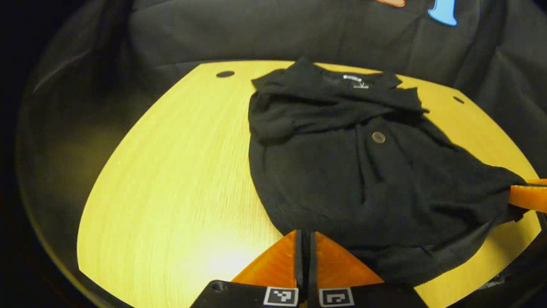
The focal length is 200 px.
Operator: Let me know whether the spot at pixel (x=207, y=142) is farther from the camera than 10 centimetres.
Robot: Yes.
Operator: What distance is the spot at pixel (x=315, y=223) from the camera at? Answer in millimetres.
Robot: Approx. 175 millimetres.
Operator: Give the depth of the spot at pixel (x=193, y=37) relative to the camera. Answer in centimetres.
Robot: Approx. 55.5 centimetres.
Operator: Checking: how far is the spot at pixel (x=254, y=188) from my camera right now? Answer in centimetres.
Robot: Approx. 22.6 centimetres.
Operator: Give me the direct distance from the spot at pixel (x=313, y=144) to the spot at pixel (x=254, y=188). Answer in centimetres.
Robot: Approx. 10.2 centimetres.
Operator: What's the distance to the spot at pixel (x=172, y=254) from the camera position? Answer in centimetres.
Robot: Approx. 16.4 centimetres.
